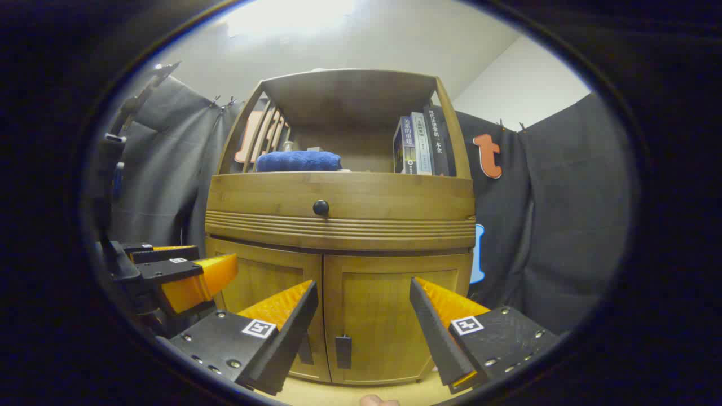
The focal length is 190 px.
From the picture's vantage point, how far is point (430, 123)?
1.431 feet

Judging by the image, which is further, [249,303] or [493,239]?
[493,239]

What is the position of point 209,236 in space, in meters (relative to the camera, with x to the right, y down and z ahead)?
(-0.315, 0.068, 0.270)

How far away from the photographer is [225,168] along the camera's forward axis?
1.009 ft

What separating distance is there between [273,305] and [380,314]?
23.8cm

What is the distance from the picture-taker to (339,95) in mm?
463

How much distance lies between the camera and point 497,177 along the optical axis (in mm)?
783

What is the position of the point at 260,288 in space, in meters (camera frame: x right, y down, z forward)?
(-0.185, 0.170, 0.262)

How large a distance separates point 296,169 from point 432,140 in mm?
351

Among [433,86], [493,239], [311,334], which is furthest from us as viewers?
[493,239]

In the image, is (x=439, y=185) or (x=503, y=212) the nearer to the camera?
(x=439, y=185)

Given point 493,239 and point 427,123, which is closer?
point 427,123

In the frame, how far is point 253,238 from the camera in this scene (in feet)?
0.87

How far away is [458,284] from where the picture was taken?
270 mm

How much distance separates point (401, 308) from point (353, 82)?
24.99 inches

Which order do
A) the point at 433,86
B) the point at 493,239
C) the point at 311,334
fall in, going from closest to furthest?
the point at 311,334
the point at 433,86
the point at 493,239

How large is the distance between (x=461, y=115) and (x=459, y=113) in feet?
0.08

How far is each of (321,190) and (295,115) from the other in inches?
19.01

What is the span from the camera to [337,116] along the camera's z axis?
0.58 m

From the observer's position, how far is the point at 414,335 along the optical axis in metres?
0.26

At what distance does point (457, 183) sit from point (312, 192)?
257 mm

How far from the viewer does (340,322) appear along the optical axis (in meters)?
0.26

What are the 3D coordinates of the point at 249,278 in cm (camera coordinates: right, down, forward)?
(-20.8, 14.9, 26.4)
